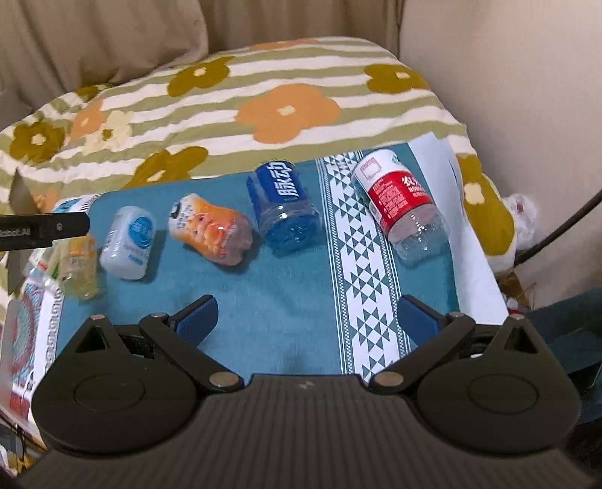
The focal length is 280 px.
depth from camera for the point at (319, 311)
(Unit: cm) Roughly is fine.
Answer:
27 cm
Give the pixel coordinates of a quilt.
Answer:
(263, 105)
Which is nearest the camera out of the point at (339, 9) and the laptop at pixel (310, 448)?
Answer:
laptop not found
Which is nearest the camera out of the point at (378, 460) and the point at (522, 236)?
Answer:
the point at (378, 460)
